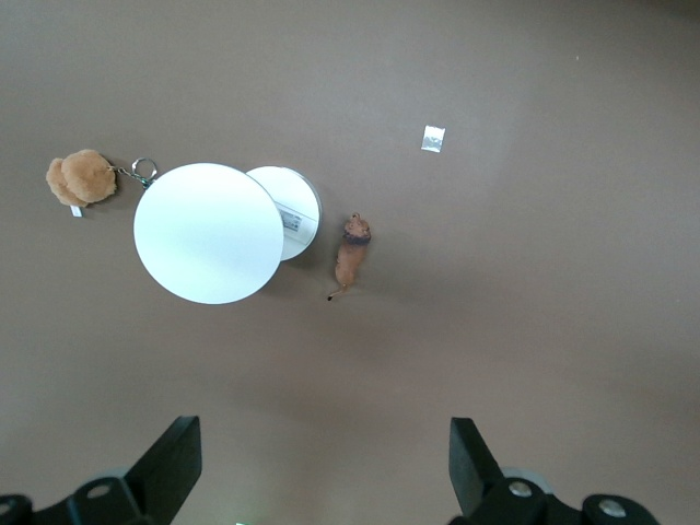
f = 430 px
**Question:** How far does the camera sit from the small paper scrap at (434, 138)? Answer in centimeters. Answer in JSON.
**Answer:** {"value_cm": 52.8}

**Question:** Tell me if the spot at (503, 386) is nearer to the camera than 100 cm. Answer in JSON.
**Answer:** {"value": true}

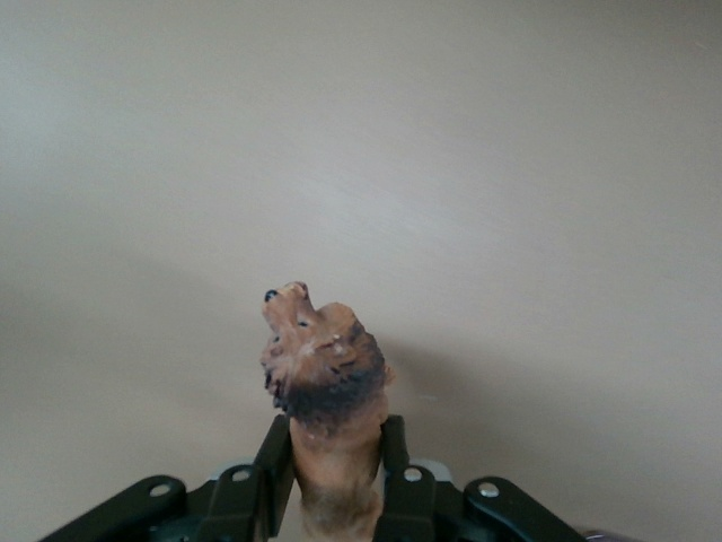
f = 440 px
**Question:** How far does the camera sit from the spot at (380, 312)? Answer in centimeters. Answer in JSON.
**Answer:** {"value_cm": 27.6}

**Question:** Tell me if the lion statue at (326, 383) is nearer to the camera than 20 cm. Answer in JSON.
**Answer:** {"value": true}

